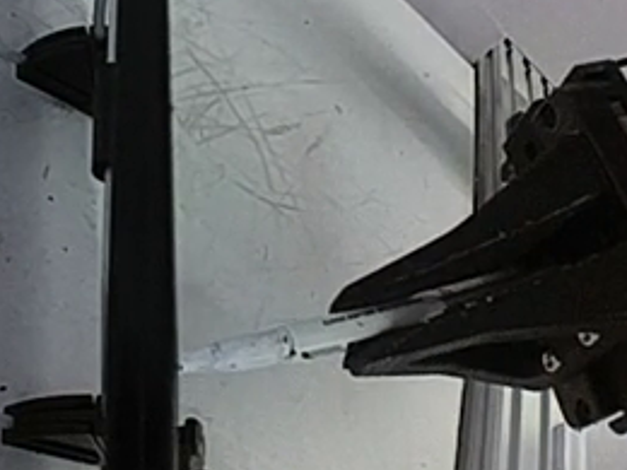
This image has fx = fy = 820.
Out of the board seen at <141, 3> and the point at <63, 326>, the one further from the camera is the point at <63, 326>.
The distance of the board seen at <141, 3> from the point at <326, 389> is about 309 mm.
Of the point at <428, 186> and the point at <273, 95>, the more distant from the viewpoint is the point at <428, 186>.
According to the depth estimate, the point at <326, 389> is 377 mm from the camera.
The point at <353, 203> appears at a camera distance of 469 mm.
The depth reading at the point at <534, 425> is 472 mm.
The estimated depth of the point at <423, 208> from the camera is 525 mm.
